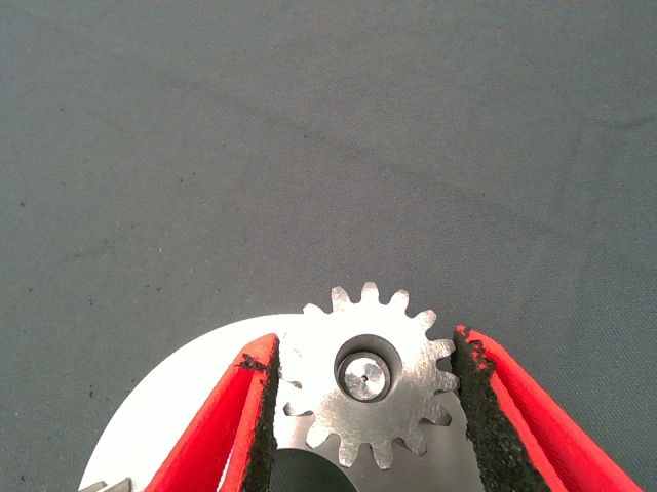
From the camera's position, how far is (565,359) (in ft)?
0.46

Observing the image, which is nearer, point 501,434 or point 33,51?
point 501,434

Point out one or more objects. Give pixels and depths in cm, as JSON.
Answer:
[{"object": "round silver base plate", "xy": [175, 400], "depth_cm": 13.5}, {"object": "smaller gear", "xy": [406, 406], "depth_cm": 8.4}]

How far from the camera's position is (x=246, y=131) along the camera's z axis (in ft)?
0.55

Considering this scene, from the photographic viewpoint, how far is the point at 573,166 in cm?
15.9

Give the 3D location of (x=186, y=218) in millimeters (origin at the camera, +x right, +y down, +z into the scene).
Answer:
(-60, -9, 159)

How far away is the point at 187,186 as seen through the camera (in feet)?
0.53

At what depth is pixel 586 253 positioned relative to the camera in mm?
150

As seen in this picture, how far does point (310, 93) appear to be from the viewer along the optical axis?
0.17 m

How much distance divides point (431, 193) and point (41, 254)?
15.8cm

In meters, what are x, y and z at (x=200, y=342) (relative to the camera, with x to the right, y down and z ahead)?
(-0.048, 0.037, 0.140)

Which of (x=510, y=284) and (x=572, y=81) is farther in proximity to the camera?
(x=572, y=81)

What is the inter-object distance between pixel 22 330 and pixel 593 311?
215 millimetres

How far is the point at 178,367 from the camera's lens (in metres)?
0.14

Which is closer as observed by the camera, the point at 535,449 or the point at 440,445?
the point at 535,449

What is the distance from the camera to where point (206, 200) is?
0.16m

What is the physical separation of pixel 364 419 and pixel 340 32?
0.16m

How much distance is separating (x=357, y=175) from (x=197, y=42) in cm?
9.9
